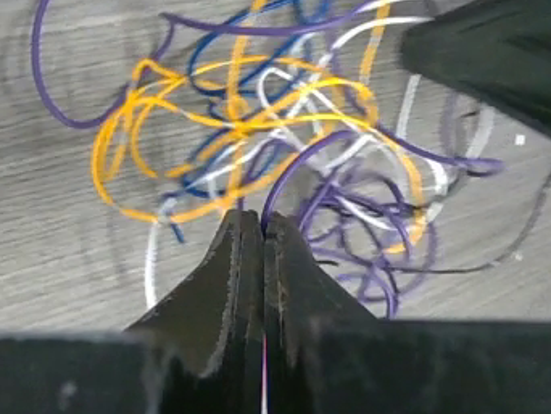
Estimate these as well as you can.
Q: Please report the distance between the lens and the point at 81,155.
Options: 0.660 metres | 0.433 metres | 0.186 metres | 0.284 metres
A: 0.186 metres
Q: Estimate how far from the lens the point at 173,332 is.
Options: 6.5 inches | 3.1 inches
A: 3.1 inches
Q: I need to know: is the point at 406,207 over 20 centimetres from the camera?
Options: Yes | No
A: Yes
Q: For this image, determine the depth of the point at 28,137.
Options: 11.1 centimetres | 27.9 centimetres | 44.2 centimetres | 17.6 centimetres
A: 17.6 centimetres
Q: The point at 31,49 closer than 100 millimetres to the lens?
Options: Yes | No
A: No
